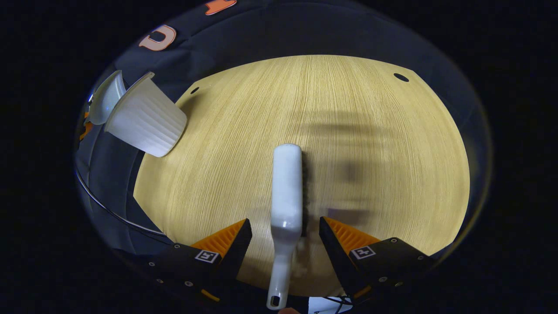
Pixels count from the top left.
Q1. The counter @ (244, 131): less than 0.6m from camera? (Y/N)
A1. Y.

Q2. Pixel (327, 113): less than 0.4m from camera? (Y/N)
A2. Y.

Q3. Pixel (272, 146): less than 0.095m from camera? (Y/N)
A3. N.

Q4. Pixel (330, 138): less than 0.09m from camera? (Y/N)
A4. N.

Q5. Pixel (325, 89): less than 0.11m from camera? (Y/N)
A5. N.

Q6. Pixel (314, 105): less than 0.4m from camera? (Y/N)
A6. Y.

Q7. distance pixel (272, 146) and pixel (324, 254)
A7. Just about 0.196m.

